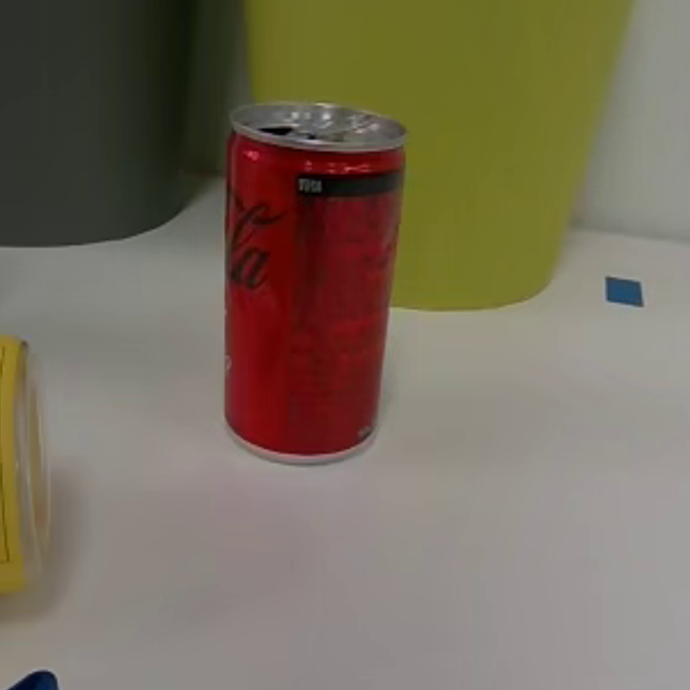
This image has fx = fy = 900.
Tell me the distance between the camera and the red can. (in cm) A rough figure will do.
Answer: 26
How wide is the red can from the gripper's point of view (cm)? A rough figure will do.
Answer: 5
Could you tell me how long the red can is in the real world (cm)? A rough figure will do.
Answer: 11
